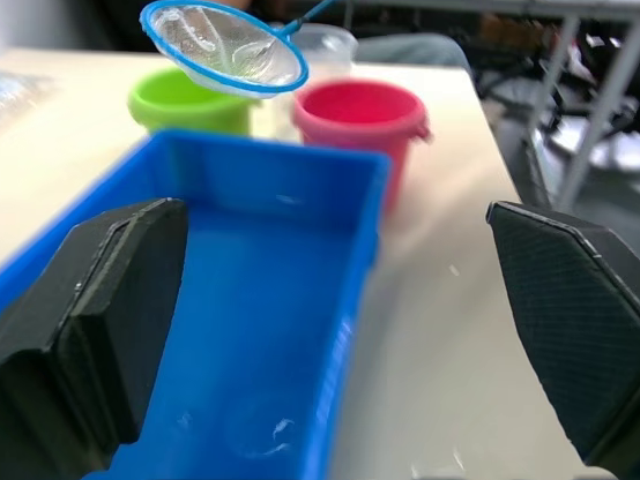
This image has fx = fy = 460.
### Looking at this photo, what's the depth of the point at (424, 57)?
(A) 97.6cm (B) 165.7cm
A

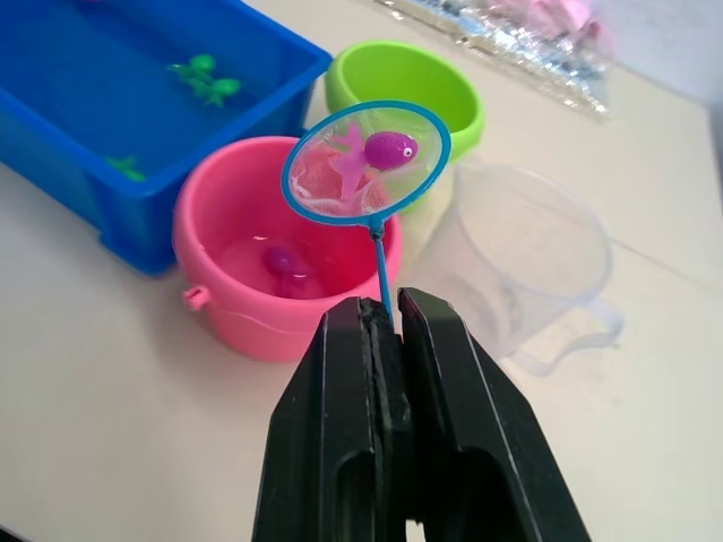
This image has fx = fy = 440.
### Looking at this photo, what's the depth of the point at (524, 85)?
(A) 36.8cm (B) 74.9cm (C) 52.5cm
C

